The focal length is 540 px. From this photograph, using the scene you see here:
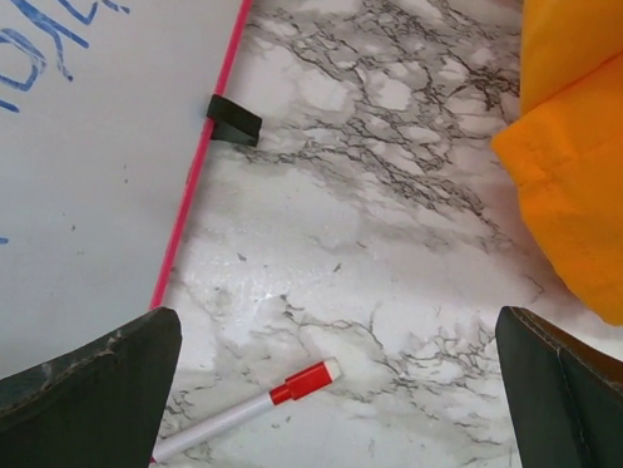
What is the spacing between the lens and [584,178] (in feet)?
0.773

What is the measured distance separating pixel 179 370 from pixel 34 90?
6.11 inches

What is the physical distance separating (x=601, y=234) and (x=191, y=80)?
221 mm

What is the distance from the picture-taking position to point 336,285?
0.317m

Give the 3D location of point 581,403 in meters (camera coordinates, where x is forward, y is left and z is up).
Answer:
(0.089, -0.047, -0.030)

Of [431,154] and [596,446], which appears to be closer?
[596,446]

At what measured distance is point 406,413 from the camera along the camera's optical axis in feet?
0.992

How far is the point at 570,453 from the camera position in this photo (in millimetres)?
93

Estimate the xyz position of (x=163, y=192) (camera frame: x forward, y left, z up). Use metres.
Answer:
(0.289, 0.075, 0.021)

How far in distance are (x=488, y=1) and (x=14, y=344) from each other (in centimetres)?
34.3

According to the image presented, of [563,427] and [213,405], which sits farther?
[213,405]

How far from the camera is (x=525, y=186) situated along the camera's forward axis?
0.850ft

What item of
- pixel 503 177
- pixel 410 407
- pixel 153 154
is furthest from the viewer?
pixel 503 177

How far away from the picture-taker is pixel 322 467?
29.5 cm

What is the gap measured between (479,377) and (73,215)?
0.231 meters

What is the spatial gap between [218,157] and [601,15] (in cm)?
21.6

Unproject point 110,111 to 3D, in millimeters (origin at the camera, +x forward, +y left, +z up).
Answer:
(263, 92, 57)

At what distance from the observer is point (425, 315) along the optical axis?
12.39 inches

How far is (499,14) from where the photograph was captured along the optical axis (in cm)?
36.2

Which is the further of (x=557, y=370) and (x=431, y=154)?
(x=431, y=154)

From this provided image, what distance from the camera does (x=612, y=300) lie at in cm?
25.9

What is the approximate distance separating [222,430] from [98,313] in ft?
0.296

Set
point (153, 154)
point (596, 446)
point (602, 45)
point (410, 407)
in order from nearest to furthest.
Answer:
point (596, 446) < point (602, 45) < point (153, 154) < point (410, 407)
